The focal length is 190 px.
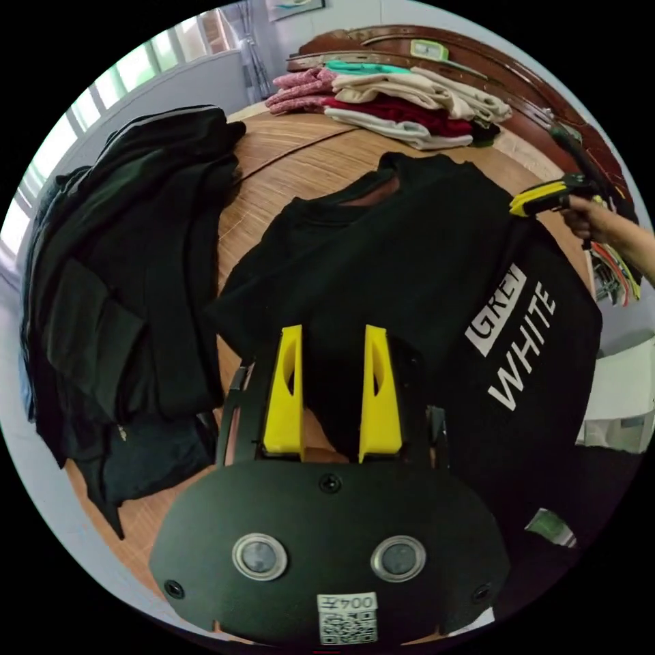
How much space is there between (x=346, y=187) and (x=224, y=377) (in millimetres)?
250

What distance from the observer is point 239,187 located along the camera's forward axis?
0.738 feet

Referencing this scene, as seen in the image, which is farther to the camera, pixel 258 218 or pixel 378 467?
pixel 258 218

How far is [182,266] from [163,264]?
26 mm

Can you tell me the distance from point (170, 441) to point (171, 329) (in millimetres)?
101

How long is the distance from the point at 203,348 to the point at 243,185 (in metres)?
0.249

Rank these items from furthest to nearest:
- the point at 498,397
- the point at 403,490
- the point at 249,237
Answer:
the point at 249,237
the point at 498,397
the point at 403,490

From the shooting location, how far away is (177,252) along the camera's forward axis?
155 millimetres

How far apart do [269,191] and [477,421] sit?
352mm

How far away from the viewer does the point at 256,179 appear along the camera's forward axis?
0.226 metres

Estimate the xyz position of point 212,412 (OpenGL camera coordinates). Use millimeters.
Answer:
(-106, -70, -148)

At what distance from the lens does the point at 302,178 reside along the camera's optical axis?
0.219 metres

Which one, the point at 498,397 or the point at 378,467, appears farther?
the point at 498,397

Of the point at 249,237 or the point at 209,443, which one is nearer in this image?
the point at 209,443

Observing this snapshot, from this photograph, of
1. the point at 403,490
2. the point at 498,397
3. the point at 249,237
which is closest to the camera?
the point at 403,490

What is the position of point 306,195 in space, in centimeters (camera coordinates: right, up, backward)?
(-3.0, 17.8, -20.8)

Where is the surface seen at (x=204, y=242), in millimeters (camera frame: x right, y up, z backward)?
(-144, 106, -180)

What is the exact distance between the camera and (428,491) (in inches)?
1.66

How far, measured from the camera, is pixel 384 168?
206 millimetres

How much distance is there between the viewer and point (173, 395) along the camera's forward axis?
0.403 ft

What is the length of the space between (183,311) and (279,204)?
0.170 m

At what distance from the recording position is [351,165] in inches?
8.80

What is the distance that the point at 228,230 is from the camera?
0.201 m
